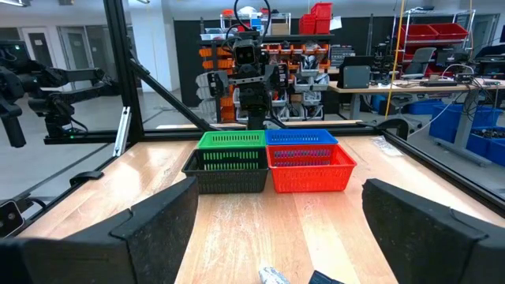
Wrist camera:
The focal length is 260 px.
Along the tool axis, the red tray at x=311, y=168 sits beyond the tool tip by 29.2 cm.
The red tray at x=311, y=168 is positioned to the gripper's right.
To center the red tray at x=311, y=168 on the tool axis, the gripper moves 8.4 cm right and 13.3 cm down.
